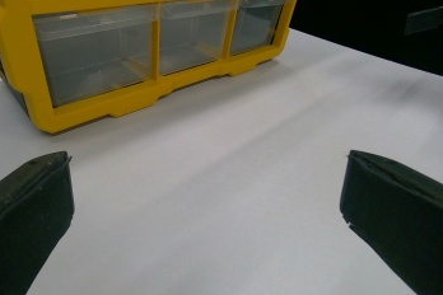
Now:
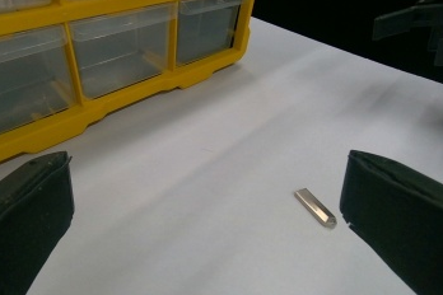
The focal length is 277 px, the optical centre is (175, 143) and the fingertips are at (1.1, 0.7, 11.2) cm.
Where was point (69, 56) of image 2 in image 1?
[155, 32]
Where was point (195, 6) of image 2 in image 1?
[252, 1]
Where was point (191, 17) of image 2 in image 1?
[245, 11]
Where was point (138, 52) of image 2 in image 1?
[191, 44]
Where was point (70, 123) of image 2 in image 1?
[146, 94]
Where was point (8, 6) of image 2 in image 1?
out of view
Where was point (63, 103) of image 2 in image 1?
[137, 77]
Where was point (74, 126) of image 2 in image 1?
[148, 97]
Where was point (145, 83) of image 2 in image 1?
[204, 66]
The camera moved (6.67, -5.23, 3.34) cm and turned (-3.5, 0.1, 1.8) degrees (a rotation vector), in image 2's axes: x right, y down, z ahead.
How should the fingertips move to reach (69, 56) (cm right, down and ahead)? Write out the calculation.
Match in image 1: (155, 32)
Lens distortion: small
Corrected for the turn = (155, 32) rotated by (3.5, -0.1, -1.8) degrees = (150, 13)
Shift in x = 150 - 69 = 81 px
Pixels from centre = 150 - 175 = -25 px
Depth = (focal length * move right - pixels from centre * move ahead) / shift = (277 * 6.67 - (-25) * 3.34) / 81 = (1847.59 - (-83.5)) / 81 = 1931.09 / 81 = 23.8 cm
Right of the camera = (x - centre x) * depth / focal length = (69 - 175) * 23.8 / 277 = -9.1 cm
Down from the camera = (y - centre y) * depth / focal length = (56 - 143) * 23.8 / 277 = -7.5 cm
Offset = (right, down, depth) - fingertips = (-9.1, -7.5, 23.8) - (1.1, 0.7, 11.2) = (-10.2, -8.2, 12.6) cm
Between the fingers? no
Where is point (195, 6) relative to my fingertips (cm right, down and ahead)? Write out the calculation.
Match in image 1: (252, 1)
Lens distortion: small
Corrected for the turn = (252, 1) rotated by (3.5, -0.1, -1.8) degrees = (249, -23)
Shift in x = 249 - 195 = 54 px
Pixels from centre = 249 - 175 = 74 px
Depth = (focal length * move right - pixels from centre * move ahead) / shift = (277 * 6.67 - 74 * 3.34) / 54 = (1847.59 - 247.16) / 54 = 1600.43 / 54 = 29.6 cm
Right of the camera = (x - centre x) * depth / focal length = (195 - 175) * 29.6 / 277 = 2.1 cm
Down from the camera = (y - centre y) * depth / focal length = (6 - 143) * 29.6 / 277 = -14.6 cm
Offset = (right, down, depth) - fingertips = (2.1, -14.6, 29.6) - (1.1, 0.7, 11.2) = (1.0, -15.3, 18.4) cm
Between the fingers? no
